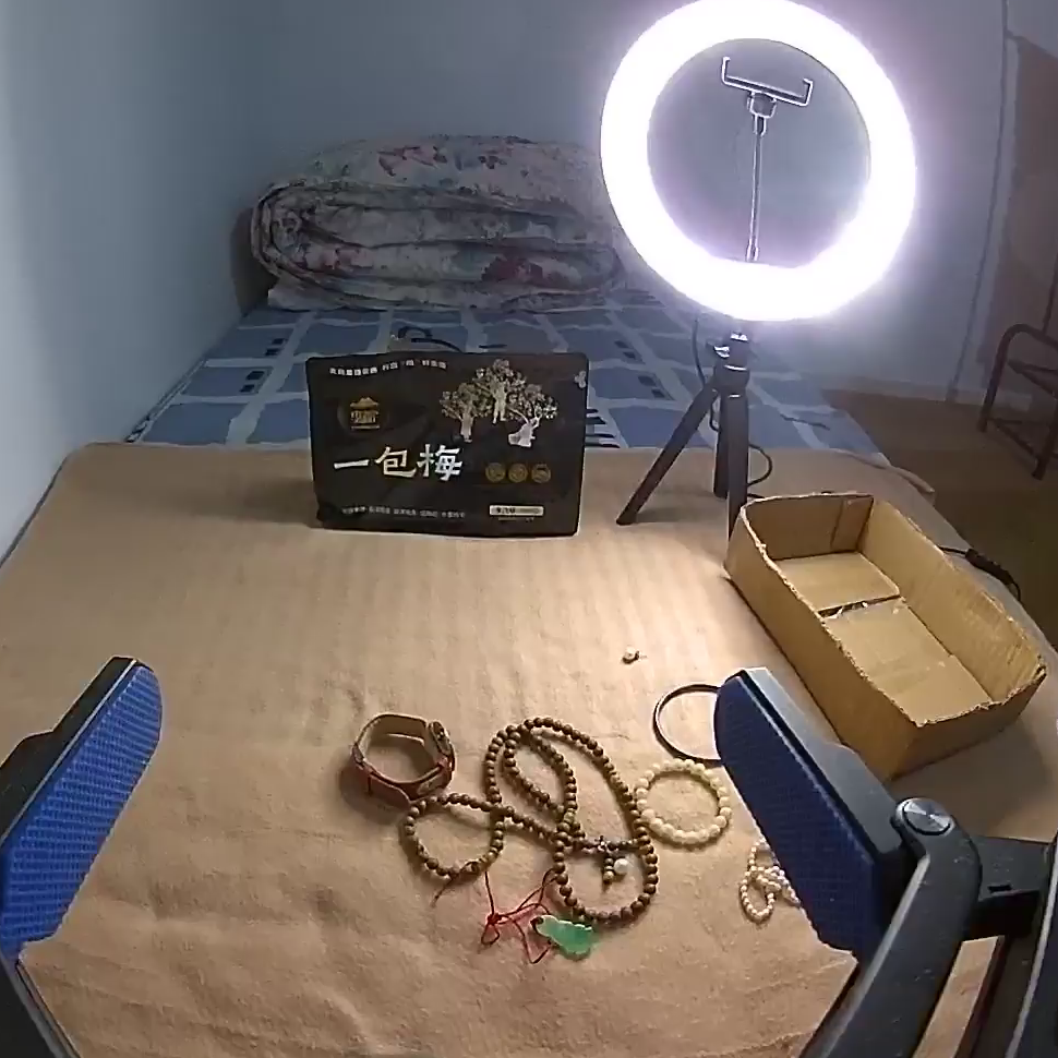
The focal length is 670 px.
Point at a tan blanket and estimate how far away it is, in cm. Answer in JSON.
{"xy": [255, 938], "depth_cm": 27.2}
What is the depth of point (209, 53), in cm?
93.6
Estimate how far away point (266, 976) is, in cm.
25.3
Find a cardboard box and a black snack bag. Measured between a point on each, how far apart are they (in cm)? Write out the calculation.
Cardboard box: pixel (910, 658), depth ~ 42.2 cm
Black snack bag: pixel (425, 442), depth ~ 58.1 cm
Offset across the image ~ 42.4 cm
Depth offset = 58.1 - 42.2 = 15.9 cm
Total distance = sqrt(offset across the image**2 + depth offset**2) = sqrt(42.4**2 + 15.9**2) = 45.3 cm
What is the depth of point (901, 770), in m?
0.321
